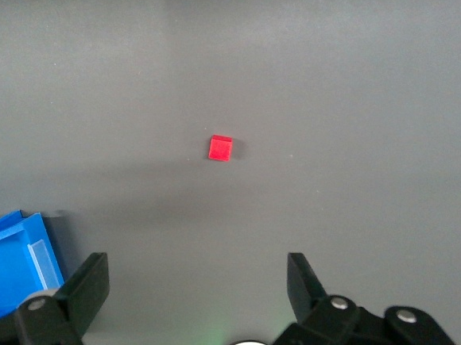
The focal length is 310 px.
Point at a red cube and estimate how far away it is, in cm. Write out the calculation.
Pixel: (221, 144)
Opposite edges: (219, 159), (222, 136)
Size in pixels = sqrt((222 - 219)^2 + (159 - 136)^2) = 23 px
Physical size ≈ 4.1 cm
Distance = focal length * physical size / size in pixels = 310 * 4.1 / 23 = 55.3 cm
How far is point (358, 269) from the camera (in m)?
0.62
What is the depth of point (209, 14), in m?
0.51
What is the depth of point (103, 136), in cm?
57.7
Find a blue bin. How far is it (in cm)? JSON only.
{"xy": [5, 261], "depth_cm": 63.7}
